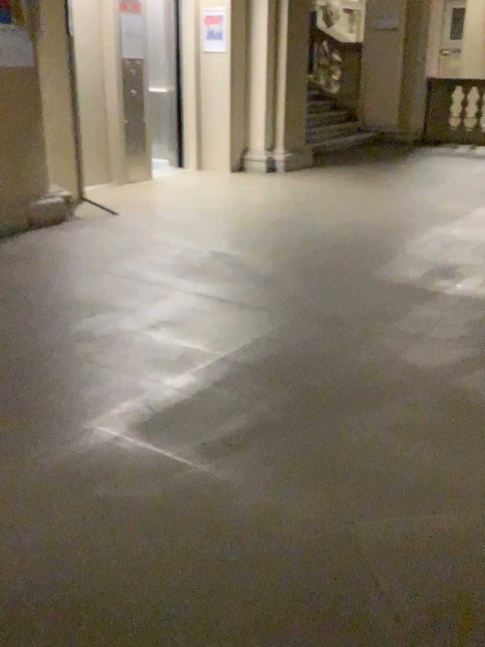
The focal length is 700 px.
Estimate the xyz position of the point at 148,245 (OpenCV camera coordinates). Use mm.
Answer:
(-665, -555, 4958)

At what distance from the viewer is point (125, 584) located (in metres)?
1.78

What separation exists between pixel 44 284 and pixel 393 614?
9.84ft

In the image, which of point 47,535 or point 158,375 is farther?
point 158,375

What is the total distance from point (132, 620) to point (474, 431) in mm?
1440

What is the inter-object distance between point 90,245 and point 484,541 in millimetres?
3673

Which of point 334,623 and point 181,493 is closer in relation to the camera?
point 334,623

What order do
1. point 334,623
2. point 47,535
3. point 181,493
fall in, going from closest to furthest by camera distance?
point 334,623
point 47,535
point 181,493

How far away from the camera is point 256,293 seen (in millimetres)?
3967

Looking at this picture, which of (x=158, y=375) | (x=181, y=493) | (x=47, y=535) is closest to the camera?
(x=47, y=535)

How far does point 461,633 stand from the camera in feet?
5.41

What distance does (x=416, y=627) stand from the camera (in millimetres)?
1662

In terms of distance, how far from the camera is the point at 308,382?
2904 millimetres

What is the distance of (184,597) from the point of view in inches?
68.6

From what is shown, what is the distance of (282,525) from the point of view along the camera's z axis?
79.4 inches

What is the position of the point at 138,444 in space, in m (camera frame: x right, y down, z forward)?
(-0.36, 0.42, 2.43)

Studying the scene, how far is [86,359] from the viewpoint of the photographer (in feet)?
10.1

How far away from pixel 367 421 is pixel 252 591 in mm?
980

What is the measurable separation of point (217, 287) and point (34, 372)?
1.40m

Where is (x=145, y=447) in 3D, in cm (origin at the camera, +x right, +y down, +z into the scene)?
(-33, 43, 241)

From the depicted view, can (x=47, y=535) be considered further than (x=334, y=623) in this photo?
Yes

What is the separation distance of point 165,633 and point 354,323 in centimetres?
216

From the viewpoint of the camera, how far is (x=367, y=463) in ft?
7.63
